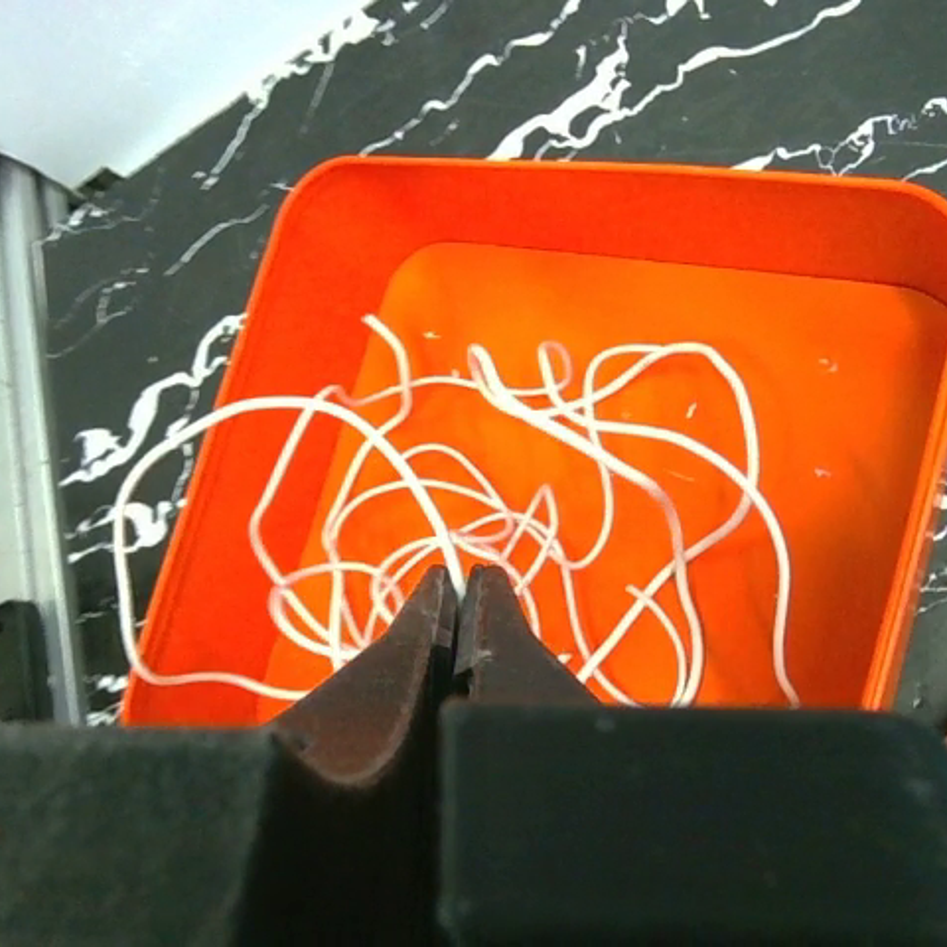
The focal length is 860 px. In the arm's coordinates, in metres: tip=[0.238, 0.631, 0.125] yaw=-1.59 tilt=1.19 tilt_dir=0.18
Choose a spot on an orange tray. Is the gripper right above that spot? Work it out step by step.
Orange tray: at (805, 271)
Going straight down, the gripper lands at: (628, 633)
Offset right in the picture ≈ 0.056 m
Offset up in the picture ≈ 0.093 m
Picture right, in the arm's axes = (cos(yaw), sin(yaw)) = (cos(-1.59), sin(-1.59)) = (-0.019, -1.000)
Picture up, in the arm's axes = (-sin(yaw), cos(yaw)) = (1.000, -0.019)
Move = offset right · picture right + offset up · picture up = 0.056 · (-0.019, -1.000) + 0.093 · (1.000, -0.019) = (0.092, -0.058) m
Target = tip + move = (0.238, 0.631) + (0.092, -0.058) = (0.330, 0.573) m
Distance to move = √(0.092² + (-0.058)²) = 0.109 m
Lined up (within 0.02 m)? 0.109 ≥ 0.02, so no
